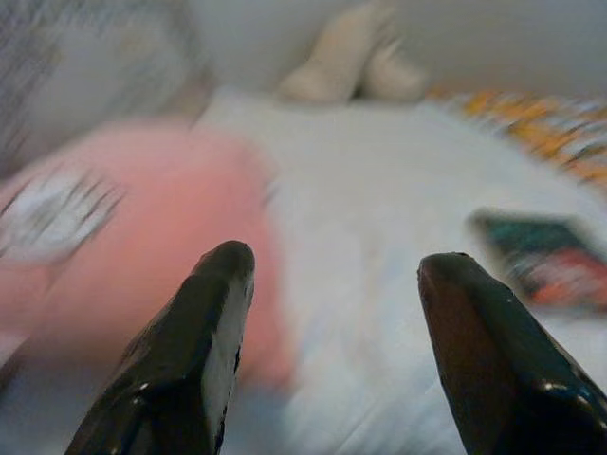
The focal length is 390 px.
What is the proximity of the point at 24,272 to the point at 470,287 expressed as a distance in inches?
10.26

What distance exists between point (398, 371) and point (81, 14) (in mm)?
648

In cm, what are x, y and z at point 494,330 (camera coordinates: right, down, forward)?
(3.2, 1.7, 6.6)

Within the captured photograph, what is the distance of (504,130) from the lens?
3.289 feet

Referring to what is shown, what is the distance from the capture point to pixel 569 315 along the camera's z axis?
384 millimetres

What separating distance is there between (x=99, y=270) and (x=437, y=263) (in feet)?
0.718

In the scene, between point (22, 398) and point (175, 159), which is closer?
point (22, 398)

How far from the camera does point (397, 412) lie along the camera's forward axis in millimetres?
315

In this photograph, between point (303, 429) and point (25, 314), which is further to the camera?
point (303, 429)

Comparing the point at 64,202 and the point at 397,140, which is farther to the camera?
the point at 397,140

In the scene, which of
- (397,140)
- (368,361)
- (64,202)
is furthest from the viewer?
(397,140)

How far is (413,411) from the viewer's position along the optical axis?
1.034ft

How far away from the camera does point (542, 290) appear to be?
41.1 centimetres

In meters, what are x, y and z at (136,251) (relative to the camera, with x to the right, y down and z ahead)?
(-0.111, 0.015, 0.256)

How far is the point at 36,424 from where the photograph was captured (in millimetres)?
286

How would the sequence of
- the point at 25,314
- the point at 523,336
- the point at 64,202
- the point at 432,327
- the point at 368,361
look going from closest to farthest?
the point at 523,336, the point at 432,327, the point at 25,314, the point at 64,202, the point at 368,361

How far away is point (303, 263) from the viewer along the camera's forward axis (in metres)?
0.455

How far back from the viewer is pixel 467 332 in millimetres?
74

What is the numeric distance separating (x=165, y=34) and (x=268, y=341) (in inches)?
36.43

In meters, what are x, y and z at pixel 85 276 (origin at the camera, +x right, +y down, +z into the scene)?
(-0.135, 0.029, 0.240)

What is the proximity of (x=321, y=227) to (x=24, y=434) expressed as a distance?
369 millimetres

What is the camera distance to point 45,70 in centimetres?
47.1
